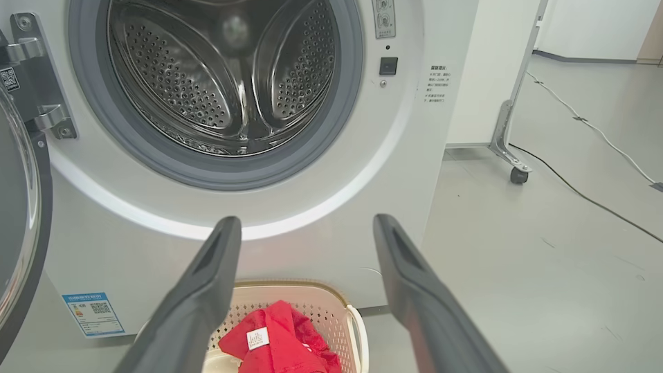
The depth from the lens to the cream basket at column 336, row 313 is 51.0cm.
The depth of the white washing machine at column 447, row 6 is 37.6cm.
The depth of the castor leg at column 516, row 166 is 113.4cm.
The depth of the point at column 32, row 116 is 31.6cm.
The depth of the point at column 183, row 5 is 64.2cm.
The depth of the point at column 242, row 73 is 70.1cm.
